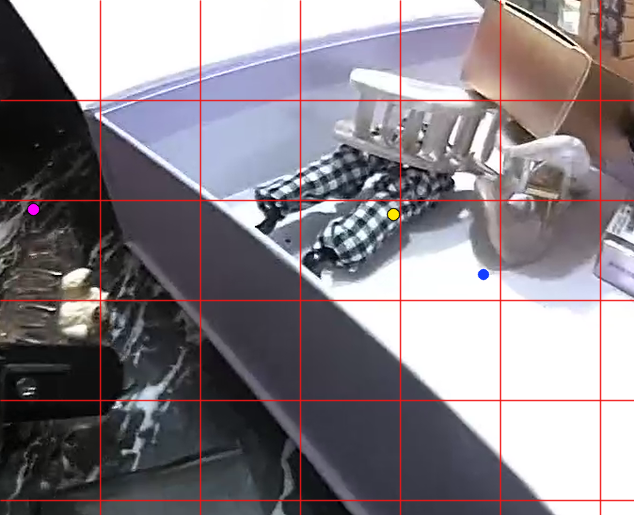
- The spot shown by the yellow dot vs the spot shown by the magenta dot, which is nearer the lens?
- the spot shown by the yellow dot
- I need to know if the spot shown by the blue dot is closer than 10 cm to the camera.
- no
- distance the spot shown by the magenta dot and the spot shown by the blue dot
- 20.5 cm
